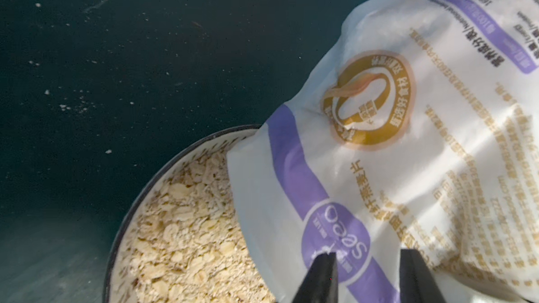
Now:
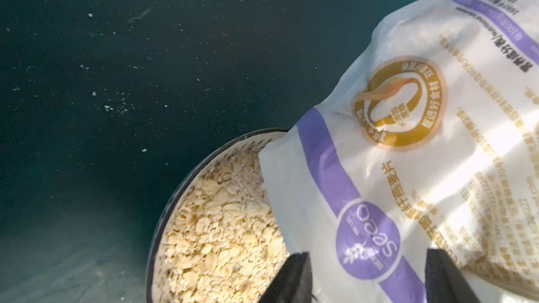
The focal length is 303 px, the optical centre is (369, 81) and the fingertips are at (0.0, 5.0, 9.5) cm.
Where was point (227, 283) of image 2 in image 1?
[202, 291]
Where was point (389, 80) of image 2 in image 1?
[358, 76]
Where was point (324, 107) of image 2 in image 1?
[295, 104]
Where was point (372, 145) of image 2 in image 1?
[340, 144]
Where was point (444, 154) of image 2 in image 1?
[412, 154]
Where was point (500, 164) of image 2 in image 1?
[472, 162]
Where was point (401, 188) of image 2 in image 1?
[369, 189]
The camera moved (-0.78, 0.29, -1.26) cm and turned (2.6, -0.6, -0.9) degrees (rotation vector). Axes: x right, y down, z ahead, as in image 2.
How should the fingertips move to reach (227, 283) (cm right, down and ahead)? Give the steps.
Same point in image 1: (202, 291)
Lens distortion: small
Without the rotation = (202, 291) rotated by (-2.6, 0.6, 0.9) degrees = (197, 308)
Shift in x = 197 − 227 = -30 px
Pixels from centre = 197 − 369 = -172 px
Depth = (focal length × move right − pixels from centre × move ahead) ÷ shift = (303 × (-0.78) − (-172) × (-1.26)) ÷ (-30) = (-236.34 − 216.72) ÷ (-30) = -453.06 ÷ (-30) = 15.1 cm
Right of the camera ≈ -7.1 cm
Down from the camera ≈ 9.4 cm
Offset = (right, down, depth) − fingertips = (-7.1, 9.4, 15.1) − (0.0, 5.0, 9.5) = (-7.1, 4.4, 5.6) cm
Would closing now pinch that exact spot? no
